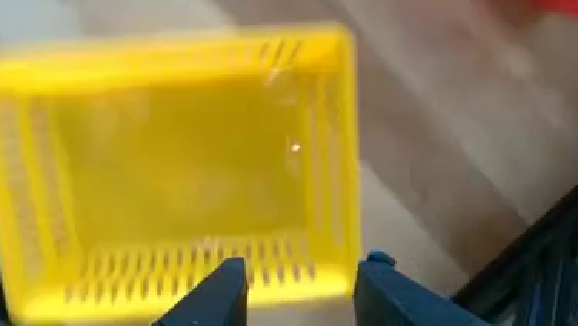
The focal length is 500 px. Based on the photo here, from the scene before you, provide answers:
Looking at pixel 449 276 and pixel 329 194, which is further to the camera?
pixel 449 276

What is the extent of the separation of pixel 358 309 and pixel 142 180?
0.18 metres

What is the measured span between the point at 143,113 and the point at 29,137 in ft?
0.18

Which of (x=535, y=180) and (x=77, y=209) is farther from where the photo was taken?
(x=535, y=180)

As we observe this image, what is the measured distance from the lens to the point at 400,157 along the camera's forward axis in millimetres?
274

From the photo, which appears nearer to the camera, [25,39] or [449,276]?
[25,39]

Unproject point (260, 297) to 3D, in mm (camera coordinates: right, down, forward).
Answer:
(-12, 58, 212)

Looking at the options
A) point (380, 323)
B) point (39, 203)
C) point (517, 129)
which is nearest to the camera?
point (380, 323)

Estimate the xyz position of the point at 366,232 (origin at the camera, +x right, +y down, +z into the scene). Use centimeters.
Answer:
(4.3, 3.9, 27.9)

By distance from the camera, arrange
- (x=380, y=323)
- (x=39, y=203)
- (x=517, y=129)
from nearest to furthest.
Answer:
(x=380, y=323), (x=39, y=203), (x=517, y=129)

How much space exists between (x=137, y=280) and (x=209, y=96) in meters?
0.10

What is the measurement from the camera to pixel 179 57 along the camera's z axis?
20.9 cm

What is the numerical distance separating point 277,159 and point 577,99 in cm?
16.6

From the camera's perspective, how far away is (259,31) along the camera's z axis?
253mm

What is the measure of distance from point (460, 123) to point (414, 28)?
5.7 cm

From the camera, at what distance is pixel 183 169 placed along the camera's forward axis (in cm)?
25.9

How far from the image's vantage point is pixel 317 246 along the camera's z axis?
0.846 ft

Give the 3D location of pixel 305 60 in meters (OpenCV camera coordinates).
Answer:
(0.007, -0.047, 0.235)

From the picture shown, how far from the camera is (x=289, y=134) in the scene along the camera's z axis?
0.26 meters

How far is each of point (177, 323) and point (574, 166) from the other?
28.0cm

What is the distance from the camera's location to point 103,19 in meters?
0.24

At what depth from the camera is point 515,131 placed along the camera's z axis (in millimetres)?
280

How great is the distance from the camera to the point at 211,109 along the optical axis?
0.835ft
